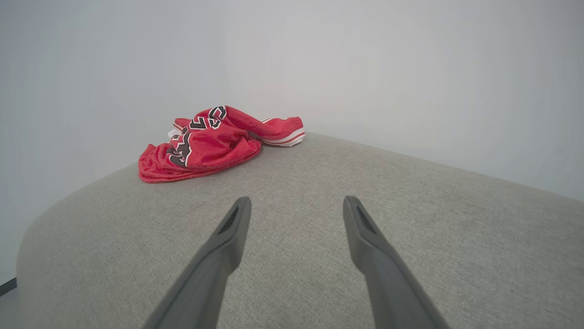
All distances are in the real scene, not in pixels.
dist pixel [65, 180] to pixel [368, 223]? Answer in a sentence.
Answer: The real-world distance between pixel [65, 180] and pixel [368, 223] is approximately 1007 millimeters.
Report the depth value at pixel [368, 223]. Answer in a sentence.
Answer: In camera coordinates, pixel [368, 223] has a depth of 90 millimeters.
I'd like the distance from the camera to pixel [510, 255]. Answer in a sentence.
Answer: Relative to the camera, pixel [510, 255] sits at a depth of 192 millimeters.
